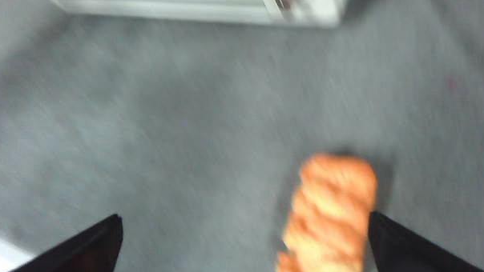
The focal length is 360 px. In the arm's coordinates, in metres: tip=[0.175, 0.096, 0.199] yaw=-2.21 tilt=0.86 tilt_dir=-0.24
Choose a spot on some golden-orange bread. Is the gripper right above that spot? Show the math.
Golden-orange bread: pixel (328, 230)
Going straight down, the gripper lands at: (333, 258)
Error right in the image ~ -0.001 m
Error up in the image ~ 0.019 m
Image right, in the arm's axes = (cos(yaw), sin(yaw)) = (cos(-2.21), sin(-2.21)) = (-0.597, -0.803)
Image up, in the arm's axes = (-sin(yaw), cos(yaw)) = (0.803, -0.597)
Move = error right * image right + error up * image up = -0.001 * (-0.597, -0.803) + 0.019 * (0.803, -0.597) = (0.016, -0.011) m
New position = tip + move = (0.175, 0.096) + (0.016, -0.011) = (0.191, 0.085) m
Distance to move = sqrt(0.016**2 + (-0.011)**2) = 0.019 m
Lined up (within 0.02 m)? 0.019 < 0.02, so yes
